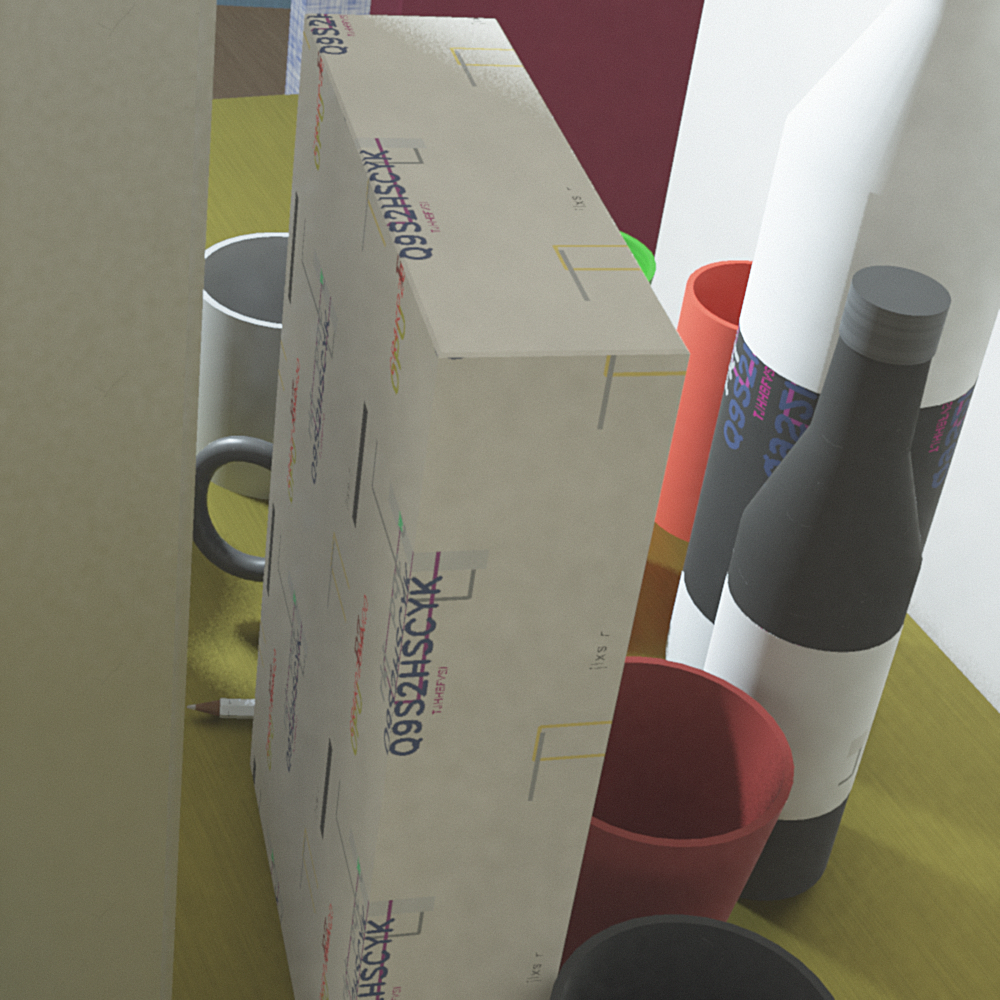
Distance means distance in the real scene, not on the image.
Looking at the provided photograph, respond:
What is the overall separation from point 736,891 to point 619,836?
5.8 cm

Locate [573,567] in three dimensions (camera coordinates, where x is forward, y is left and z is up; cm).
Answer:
(44.9, -1.7, -1.6)

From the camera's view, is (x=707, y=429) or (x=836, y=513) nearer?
(x=836, y=513)

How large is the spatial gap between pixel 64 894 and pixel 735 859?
0.202 metres

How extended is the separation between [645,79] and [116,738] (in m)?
2.523

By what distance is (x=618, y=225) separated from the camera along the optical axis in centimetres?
301.5

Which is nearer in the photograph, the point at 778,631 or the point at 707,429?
the point at 778,631

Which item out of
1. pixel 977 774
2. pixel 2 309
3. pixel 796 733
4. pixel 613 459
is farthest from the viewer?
pixel 977 774

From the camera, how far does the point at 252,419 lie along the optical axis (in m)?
0.825

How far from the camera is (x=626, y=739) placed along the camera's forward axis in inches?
25.52

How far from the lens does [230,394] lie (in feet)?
2.697

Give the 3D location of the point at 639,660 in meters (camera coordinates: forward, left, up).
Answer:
(0.635, -0.045, -0.052)

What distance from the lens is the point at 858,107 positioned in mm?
635

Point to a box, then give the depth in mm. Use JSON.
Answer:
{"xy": [446, 516], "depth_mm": 431}

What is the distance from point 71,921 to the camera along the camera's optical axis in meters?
0.499

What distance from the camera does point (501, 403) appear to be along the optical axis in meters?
0.416

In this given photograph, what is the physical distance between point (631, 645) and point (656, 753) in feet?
0.490

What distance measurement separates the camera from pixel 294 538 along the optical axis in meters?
0.596
